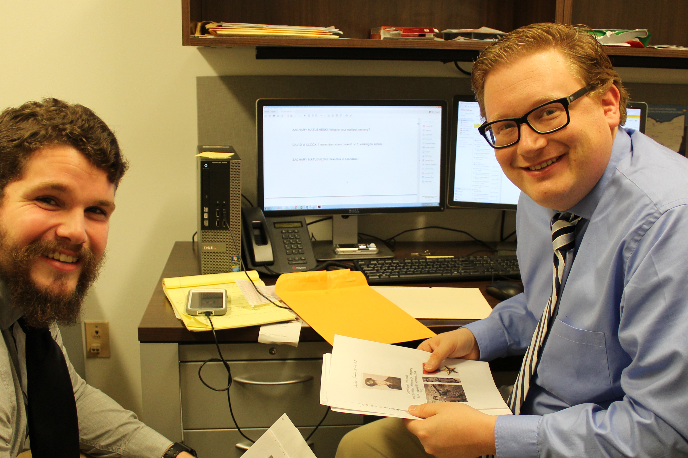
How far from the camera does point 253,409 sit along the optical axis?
1.32 metres

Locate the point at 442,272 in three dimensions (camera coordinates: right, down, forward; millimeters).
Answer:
(248, 110, 1572)

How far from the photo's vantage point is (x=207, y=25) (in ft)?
5.14

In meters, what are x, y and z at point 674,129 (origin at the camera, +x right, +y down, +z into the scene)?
(1.00, -0.30, 1.91)

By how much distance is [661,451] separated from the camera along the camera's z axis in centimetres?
80

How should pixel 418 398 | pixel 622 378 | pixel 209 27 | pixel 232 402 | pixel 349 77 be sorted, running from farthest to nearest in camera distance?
pixel 349 77
pixel 209 27
pixel 232 402
pixel 418 398
pixel 622 378

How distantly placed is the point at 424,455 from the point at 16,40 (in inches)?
62.1

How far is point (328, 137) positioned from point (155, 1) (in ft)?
2.08

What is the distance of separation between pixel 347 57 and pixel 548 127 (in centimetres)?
93

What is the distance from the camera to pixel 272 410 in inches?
52.4

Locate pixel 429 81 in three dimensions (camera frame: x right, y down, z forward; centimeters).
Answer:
(25, -44, 189)

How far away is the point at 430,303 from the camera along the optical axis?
55.4 inches

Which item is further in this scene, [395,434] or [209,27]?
[209,27]

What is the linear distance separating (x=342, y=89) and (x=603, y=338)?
1.16 metres

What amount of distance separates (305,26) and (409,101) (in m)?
0.35

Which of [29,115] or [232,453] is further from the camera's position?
[232,453]

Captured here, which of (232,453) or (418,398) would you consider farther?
(232,453)

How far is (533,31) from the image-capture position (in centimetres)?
102

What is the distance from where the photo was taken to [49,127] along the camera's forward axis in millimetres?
877

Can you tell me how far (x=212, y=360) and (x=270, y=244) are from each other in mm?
420

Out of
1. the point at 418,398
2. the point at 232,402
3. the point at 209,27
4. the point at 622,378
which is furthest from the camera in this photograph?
the point at 209,27

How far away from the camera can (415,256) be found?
5.74 ft

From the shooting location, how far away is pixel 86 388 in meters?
1.18
